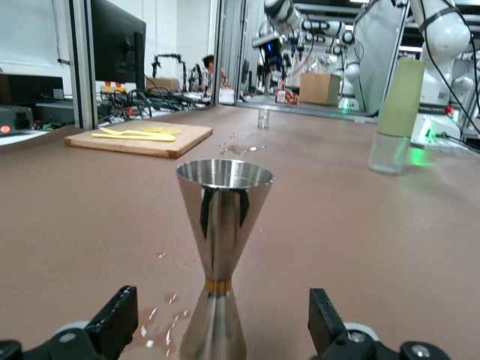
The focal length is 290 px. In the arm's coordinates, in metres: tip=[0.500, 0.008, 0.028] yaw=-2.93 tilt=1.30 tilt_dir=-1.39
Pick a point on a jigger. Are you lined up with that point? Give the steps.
Jigger: pixel (223, 195)
Spot straight below the gripper: (224, 292)
Offset right in the picture ≈ -0.003 m
Offset up in the picture ≈ -0.016 m (measured parallel to the ground, though from here the point appears above the landing spot)
Picture right, in the arm's axes = (cos(yaw), sin(yaw)) = (cos(-2.93), sin(-2.93)) = (-0.978, -0.210)
Picture up, in the arm's axes = (-sin(yaw), cos(yaw)) = (0.210, -0.978)
Move = offset right × picture right + offset up × picture up = -0.003 × (-0.978, -0.210) + (-0.016) × (0.210, -0.978) = (0.000, 0.016) m
Target = tip + move = (0.500, 0.008) + (0.000, 0.016) = (0.500, 0.024) m
Distance to move = √(0.000² + 0.016²) = 0.016 m
Lined up (within 0.02 m)? 0.016 < 0.02, so yes
